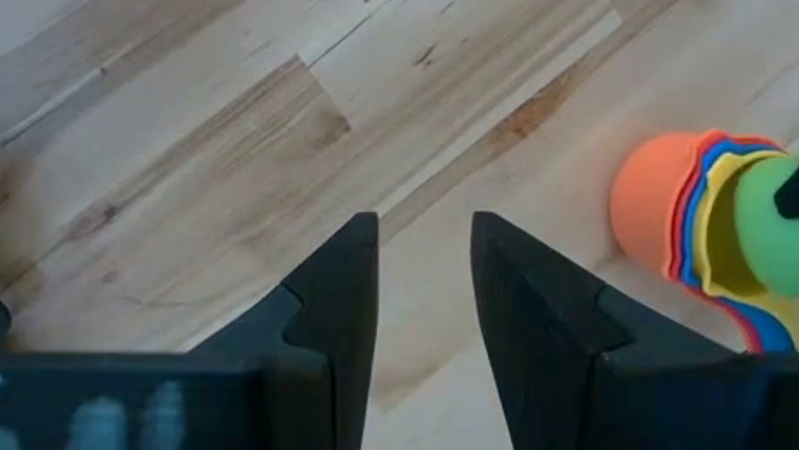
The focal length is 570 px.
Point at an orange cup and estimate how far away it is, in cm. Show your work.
Location: (652, 178)
Edges: (630, 256), (671, 133)
Span in the image = √((671 - 630)² + (256 - 133)²) = 130 px
Actual span ≈ 6.9 cm
Distance = focal length × actual span / span in the image = 570 × 6.9 / 130 = 30.3 cm
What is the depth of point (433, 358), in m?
0.296
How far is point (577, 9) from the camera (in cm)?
29.3
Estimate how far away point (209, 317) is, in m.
0.262
